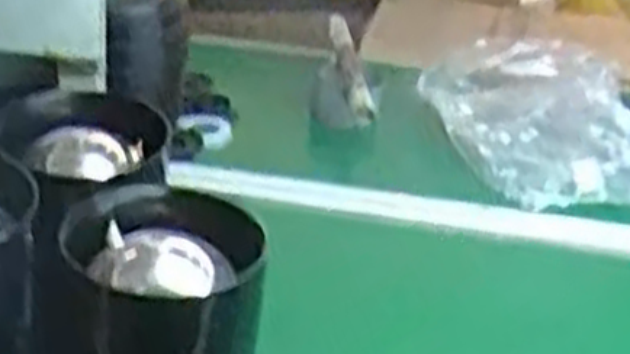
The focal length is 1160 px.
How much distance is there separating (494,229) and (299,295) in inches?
7.88

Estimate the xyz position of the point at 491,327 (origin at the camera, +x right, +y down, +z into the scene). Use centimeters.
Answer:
(17.4, 15.1, 119.8)

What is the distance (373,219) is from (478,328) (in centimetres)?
16.1

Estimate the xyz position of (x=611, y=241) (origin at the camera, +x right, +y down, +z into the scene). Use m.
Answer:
(0.282, 0.063, 1.169)

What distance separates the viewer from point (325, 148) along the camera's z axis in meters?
1.34

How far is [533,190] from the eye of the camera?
1.17 m

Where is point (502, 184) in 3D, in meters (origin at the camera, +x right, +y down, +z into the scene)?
(0.183, 0.008, 1.182)

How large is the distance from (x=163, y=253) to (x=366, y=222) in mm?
445

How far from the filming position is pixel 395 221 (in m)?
1.15

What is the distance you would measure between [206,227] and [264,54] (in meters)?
0.67

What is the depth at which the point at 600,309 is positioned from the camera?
3.869 ft

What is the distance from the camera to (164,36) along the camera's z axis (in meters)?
1.19

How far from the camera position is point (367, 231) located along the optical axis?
115.8 cm

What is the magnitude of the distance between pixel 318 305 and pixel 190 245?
458mm

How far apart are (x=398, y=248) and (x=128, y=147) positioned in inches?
15.25

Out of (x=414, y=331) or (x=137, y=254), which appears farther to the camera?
(x=414, y=331)

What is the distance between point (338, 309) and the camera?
1.19m

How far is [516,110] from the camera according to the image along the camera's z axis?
1.30m

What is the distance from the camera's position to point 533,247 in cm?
117.2
